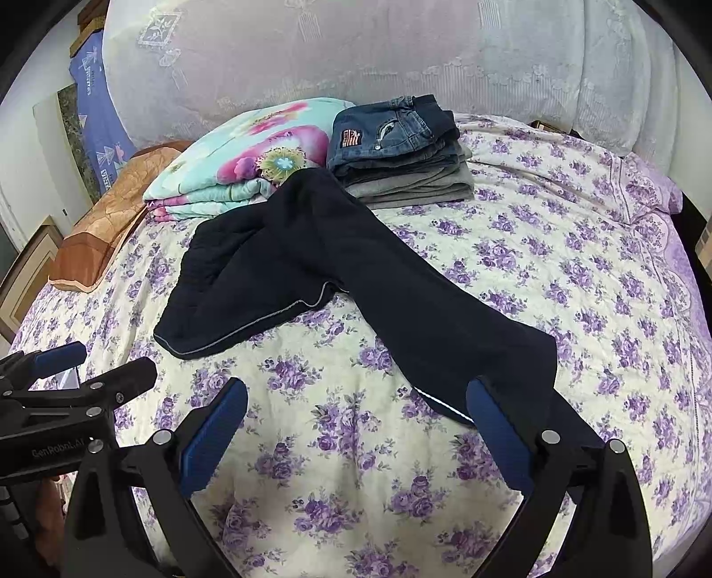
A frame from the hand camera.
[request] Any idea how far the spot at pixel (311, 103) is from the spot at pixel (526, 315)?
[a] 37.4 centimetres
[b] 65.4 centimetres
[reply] b
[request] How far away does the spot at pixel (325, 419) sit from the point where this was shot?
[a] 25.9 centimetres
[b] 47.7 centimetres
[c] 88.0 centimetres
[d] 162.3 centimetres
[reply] a
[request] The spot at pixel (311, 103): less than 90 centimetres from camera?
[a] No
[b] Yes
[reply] b
